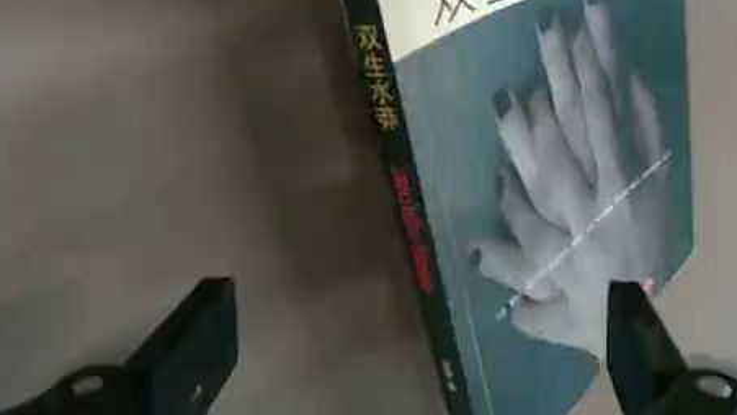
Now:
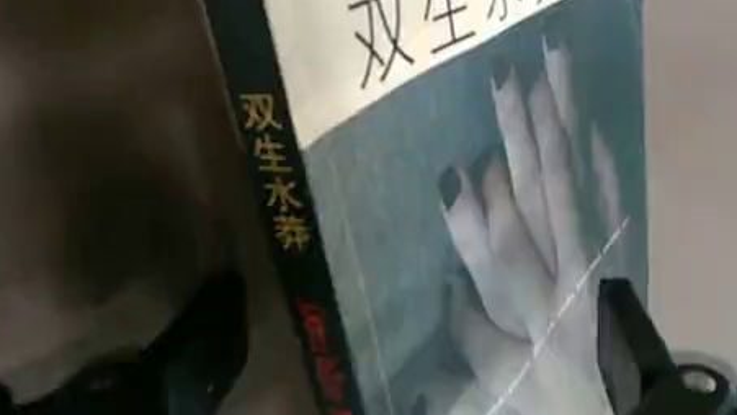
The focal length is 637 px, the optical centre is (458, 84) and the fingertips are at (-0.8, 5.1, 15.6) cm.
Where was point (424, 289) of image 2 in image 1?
[481, 172]
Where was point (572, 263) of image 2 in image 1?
[611, 181]
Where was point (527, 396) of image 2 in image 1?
[566, 274]
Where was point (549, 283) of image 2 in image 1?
[589, 191]
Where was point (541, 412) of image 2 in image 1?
[578, 290]
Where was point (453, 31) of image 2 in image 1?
out of view
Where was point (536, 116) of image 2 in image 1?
[577, 56]
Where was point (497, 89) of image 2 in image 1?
[542, 33]
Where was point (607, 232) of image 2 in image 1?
[647, 161]
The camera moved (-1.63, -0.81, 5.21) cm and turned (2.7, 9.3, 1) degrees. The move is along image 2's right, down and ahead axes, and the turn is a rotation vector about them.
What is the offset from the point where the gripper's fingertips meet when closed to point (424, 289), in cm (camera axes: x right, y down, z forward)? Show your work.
Match in image 1: (481, 172)
Lens distortion: small
Corrected for the turn = (481, 172) rotated by (-2.7, -9.3, -1) degrees = (379, 204)
Disparity in y = 204 − 289 = -85 px
Pixels from centre = 204 − 84 = 120 px
Depth = (focal length × move down − pixels from centre × move ahead) / disparity = (637 × (-0.81) − 120 × 5.21) / (-85) = (-515.97 − 625.2) / (-85) = -1141.17 / (-85) = 13.4 cm
Right of the camera = (x − centre x) × depth / focal length = (424 − 458) × 13.4 / 637 = -0.7 cm
Down from the camera = (y − centre y) × depth / focal length = (289 − 84) × 13.4 / 637 = 4.3 cm
From the fingertips = (right, down, depth) − fingertips = (-0.7, 4.3, 13.4) − (-0.8, 5.1, 15.6) = (0.1, -0.8, -2.2) cm
Between the fingers? yes
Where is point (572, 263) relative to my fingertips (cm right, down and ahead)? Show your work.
Match in image 1: (611, 181)
Lens distortion: small
Corrected for the turn = (611, 181) rotated by (-2.7, -9.3, -1) degrees = (508, 207)
Disparity in x = 508 − 572 = -64 px
Pixels from centre = 508 − 458 = 50 px
Depth = (focal length × move right − pixels from centre × move ahead) / disparity = (637 × (-1.63) − 50 × 5.21) / (-64) = (-1038.31 − 260.5) / (-64) = -1298.81 / (-64) = 20.3 cm
Right of the camera = (x − centre x) × depth / focal length = (572 − 458) × 20.3 / 637 = 3.6 cm
Down from the camera = (y − centre y) × depth / focal length = (263 − 84) × 20.3 / 637 = 5.7 cm
From the fingertips = (right, down, depth) − fingertips = (3.6, 5.7, 20.3) − (-0.8, 5.1, 15.6) = (4.4, 0.6, 4.7) cm
Between the fingers? no
